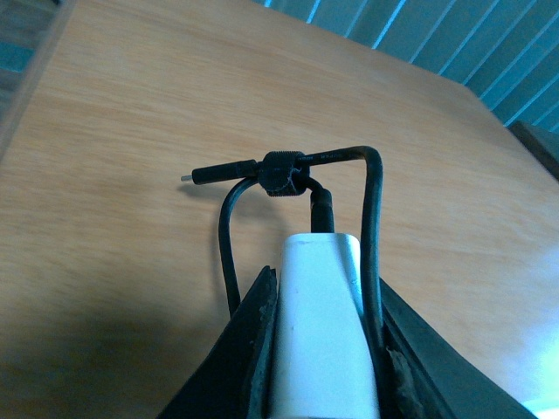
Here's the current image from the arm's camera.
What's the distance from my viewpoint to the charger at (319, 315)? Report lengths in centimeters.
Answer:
Roughly 7.9 cm
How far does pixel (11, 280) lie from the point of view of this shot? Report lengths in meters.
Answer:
Roughly 0.106 m
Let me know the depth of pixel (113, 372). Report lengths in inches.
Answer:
Roughly 4.0 in
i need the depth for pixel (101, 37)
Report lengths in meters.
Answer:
Roughly 0.216 m
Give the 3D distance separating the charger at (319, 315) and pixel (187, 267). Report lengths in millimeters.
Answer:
Roughly 71 mm
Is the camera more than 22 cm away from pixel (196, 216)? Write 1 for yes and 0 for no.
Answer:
0
